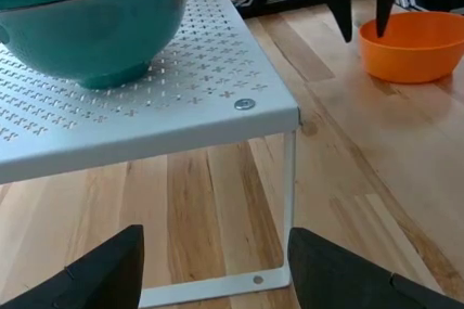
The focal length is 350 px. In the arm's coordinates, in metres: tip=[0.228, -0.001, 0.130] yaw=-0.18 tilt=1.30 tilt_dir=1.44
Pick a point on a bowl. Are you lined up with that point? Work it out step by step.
Bowl: pixel (411, 56)
Going straight down, the gripper lands: below the image
Offset right in the image ≈ 0.215 m
Offset up in the image ≈ 0.304 m
Image right, in the arm's axes = (cos(yaw), sin(yaw)) = (cos(-0.18), sin(-0.18)) = (0.984, -0.179)
Image up, in the arm's axes = (-sin(yaw), cos(yaw)) = (0.179, 0.984)
Move = offset right · image right + offset up · image up = 0.215 · (0.984, -0.179) + 0.304 · (0.179, 0.984) = (0.266, 0.261) m
New position = tip + move = (0.228, -0.001) + (0.266, 0.261) = (0.494, 0.260) m
Length of the move = √(0.266² + 0.261²) = 0.373 m
Lined up (within 0.02 m)? 0.373 ≥ 0.02, so no
